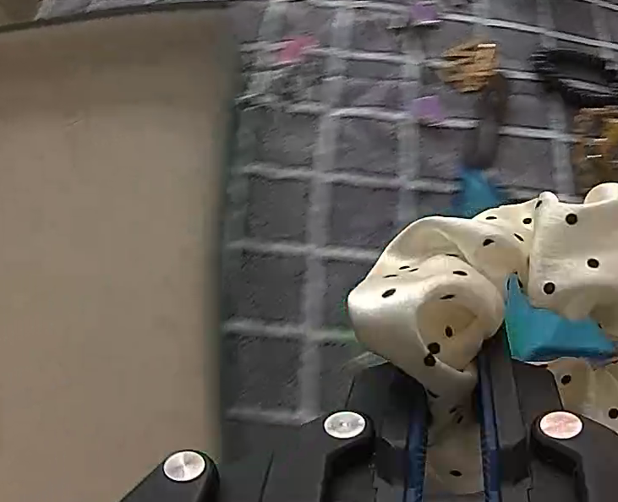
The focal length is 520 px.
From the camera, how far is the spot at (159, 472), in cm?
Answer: 7.6 centimeters.
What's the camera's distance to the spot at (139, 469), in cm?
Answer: 22.6 centimeters.
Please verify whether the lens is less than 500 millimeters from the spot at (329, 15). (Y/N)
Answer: Y.
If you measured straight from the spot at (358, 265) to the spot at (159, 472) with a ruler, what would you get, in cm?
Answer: 18.4 centimeters.
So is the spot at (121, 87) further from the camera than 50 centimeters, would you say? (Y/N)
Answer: N.
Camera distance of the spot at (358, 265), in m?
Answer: 0.252 meters.
